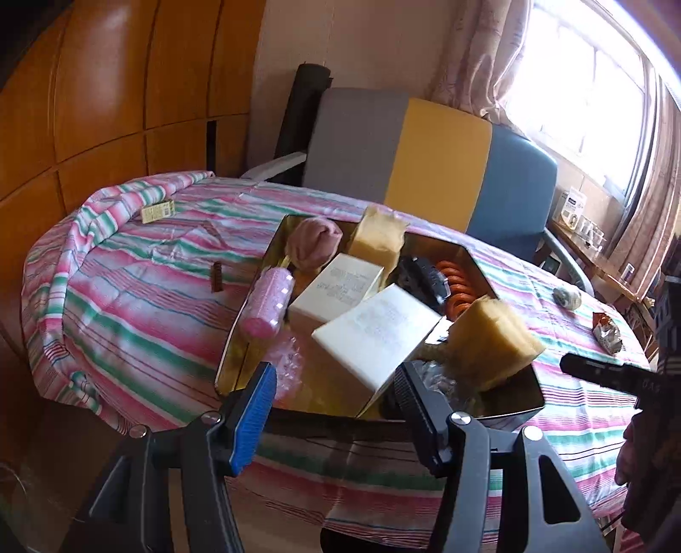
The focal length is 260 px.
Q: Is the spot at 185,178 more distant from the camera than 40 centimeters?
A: yes
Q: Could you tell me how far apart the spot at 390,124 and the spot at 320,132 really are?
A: 30.0 centimeters
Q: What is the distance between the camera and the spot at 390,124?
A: 87.2 centimeters
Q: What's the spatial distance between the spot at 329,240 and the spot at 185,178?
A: 52.1 centimeters
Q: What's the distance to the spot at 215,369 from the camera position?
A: 21.0 centimeters
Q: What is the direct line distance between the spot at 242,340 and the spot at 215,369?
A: 4.0 centimeters
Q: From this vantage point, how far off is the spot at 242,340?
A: 21.0 centimeters
